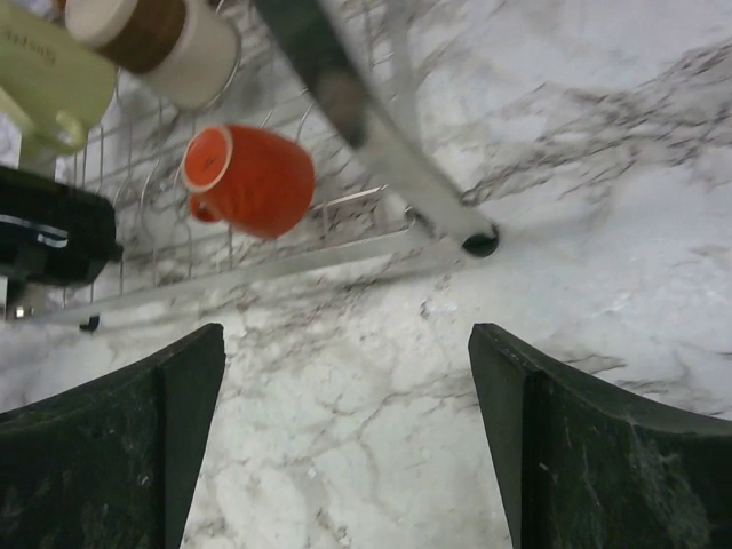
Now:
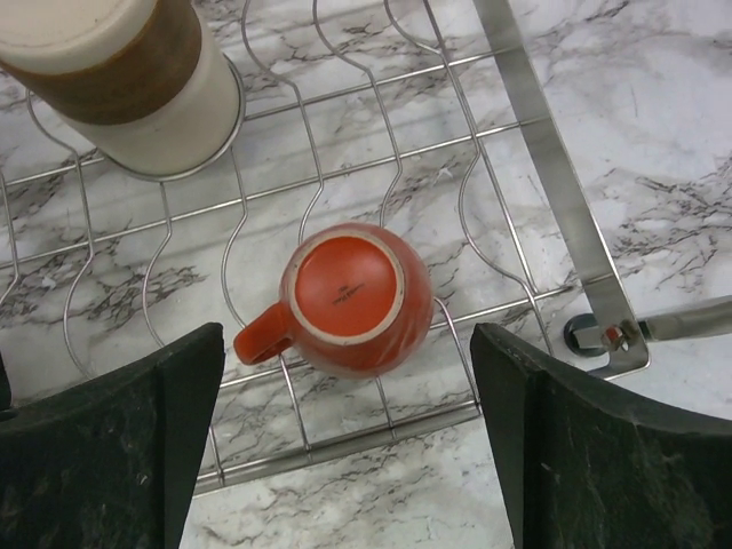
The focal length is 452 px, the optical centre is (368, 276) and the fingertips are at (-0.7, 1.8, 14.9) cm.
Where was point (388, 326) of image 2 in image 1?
[223, 174]
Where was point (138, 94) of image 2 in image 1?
[144, 54]
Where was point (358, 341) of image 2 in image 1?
[211, 186]
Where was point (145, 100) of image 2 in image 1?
[150, 56]
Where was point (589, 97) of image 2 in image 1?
[534, 17]
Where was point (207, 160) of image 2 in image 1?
[214, 97]
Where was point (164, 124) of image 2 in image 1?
[171, 72]
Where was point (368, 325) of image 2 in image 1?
[216, 175]
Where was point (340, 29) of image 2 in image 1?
out of view
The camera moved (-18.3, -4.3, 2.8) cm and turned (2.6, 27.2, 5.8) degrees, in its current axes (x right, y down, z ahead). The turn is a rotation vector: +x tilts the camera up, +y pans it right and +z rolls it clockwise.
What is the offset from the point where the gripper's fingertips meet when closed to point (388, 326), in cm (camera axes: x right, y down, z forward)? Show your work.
In image 1: (223, 174)
Lens distortion: small
Without the rotation = (223, 174) rotated by (-2.6, -27.2, -5.8) degrees = (-94, 198)
Disparity in x = -94 - 388 = -482 px
Pixels from centre = -94 - 368 = -462 px
Depth = (focal length * move right - pixels from centre * move ahead) / disparity = (452 * (-18.3) - (-462) * 2.8) / (-482) = (-8271.6 - (-1293.6)) / (-482) = -6978 / (-482) = 14.5 cm
Right of the camera = (x - centre x) * depth / focal length = (388 - 368) * 14.5 / 452 = 0.6 cm
Down from the camera = (y - centre y) * depth / focal length = (326 - 276) * 14.5 / 452 = 1.6 cm
From the fingertips = (right, down, depth) - fingertips = (0.6, 1.6, 14.5) - (-0.7, 1.8, 14.9) = (1.3, -0.2, -0.4) cm
Between the fingers? yes
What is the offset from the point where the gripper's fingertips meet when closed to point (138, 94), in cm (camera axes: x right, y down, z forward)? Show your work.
In image 1: (144, 54)
Lens distortion: small
Without the rotation = (144, 54) rotated by (-2.6, -27.2, -5.8) degrees = (-269, 21)
Disparity in x = -269 - 138 = -407 px
Pixels from centre = -269 - 368 = -637 px
Depth = (focal length * move right - pixels from centre * move ahead) / disparity = (452 * (-18.3) - (-637) * 2.8) / (-407) = (-8271.6 - (-1783.6)) / (-407) = -6488 / (-407) = 15.9 cm
Right of the camera = (x - centre x) * depth / focal length = (138 - 368) * 15.9 / 452 = -8.1 cm
Down from the camera = (y - centre y) * depth / focal length = (94 - 276) * 15.9 / 452 = -6.4 cm
From the fingertips = (right, down, depth) - fingertips = (-8.1, -6.4, 15.9) - (-0.7, 1.8, 14.9) = (-7.4, -8.2, 1.0) cm
Between the fingers? no
